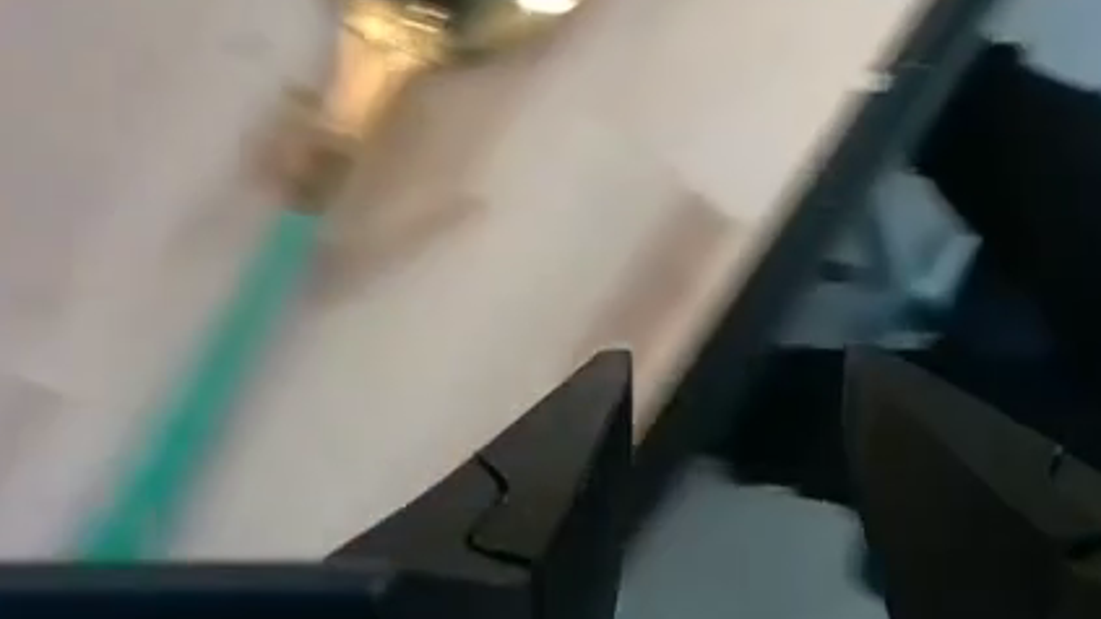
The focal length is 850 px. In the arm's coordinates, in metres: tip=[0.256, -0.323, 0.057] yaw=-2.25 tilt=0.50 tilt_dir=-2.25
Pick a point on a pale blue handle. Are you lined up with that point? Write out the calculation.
Pale blue handle: pixel (126, 537)
Spot straight below the gripper: (559, 236)
Gap right in the image ~ -0.080 m
Gap up in the image ~ -0.040 m
Image right, in the arm's axes = (cos(yaw), sin(yaw)) = (cos(-2.25), sin(-2.25)) = (-0.628, -0.778)
Image up, in the arm's axes = (-sin(yaw), cos(yaw)) = (0.778, -0.628)
Move = gap right * image right + gap up * image up = -0.080 * (-0.628, -0.778) + (-0.040) * (0.778, -0.628) = (0.019, 0.087) m
Target = tip + move = (0.256, -0.323) + (0.019, 0.087) = (0.275, -0.236) m
Distance to move = sqrt(0.019**2 + 0.087**2) = 0.089 m
Lined up (within 0.02 m)? 0.089 >= 0.02, so no
